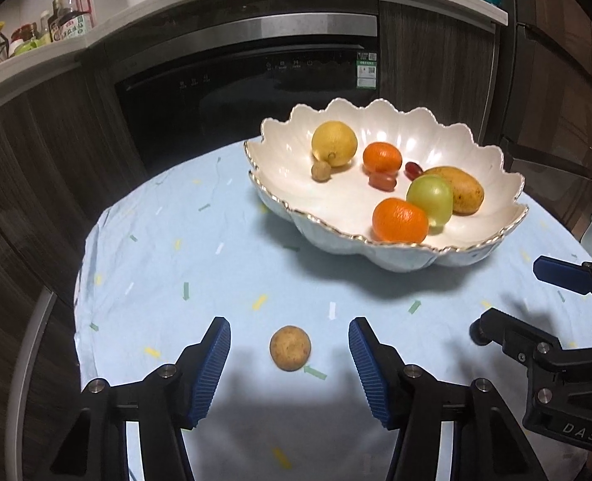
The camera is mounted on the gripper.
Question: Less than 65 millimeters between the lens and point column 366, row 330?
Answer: No.

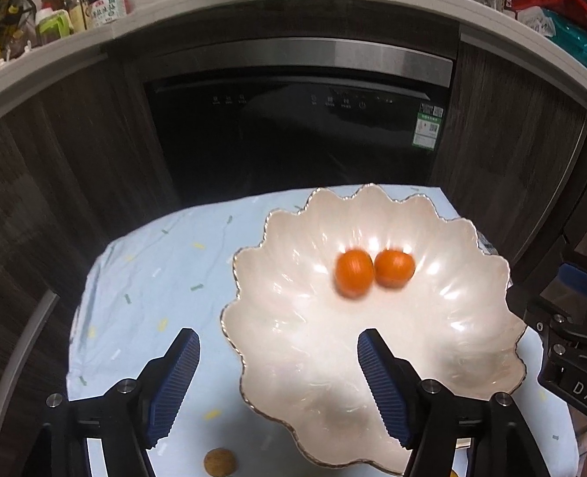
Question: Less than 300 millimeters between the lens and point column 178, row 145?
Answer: No.

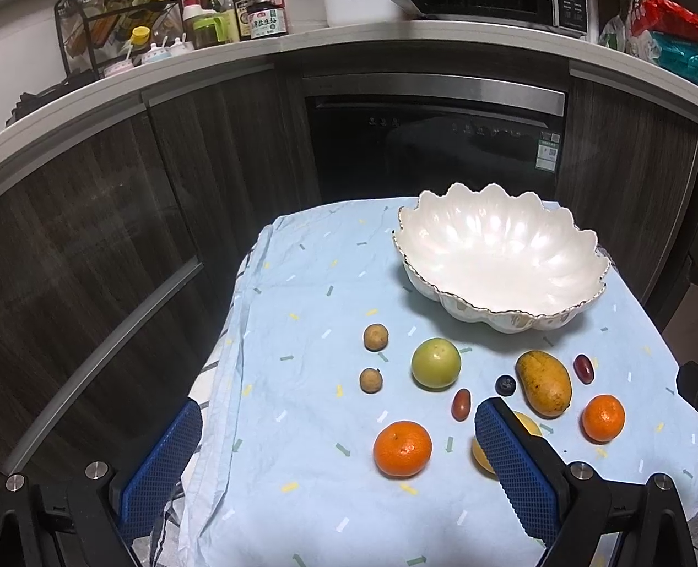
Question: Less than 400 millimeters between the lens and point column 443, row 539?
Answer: Yes.

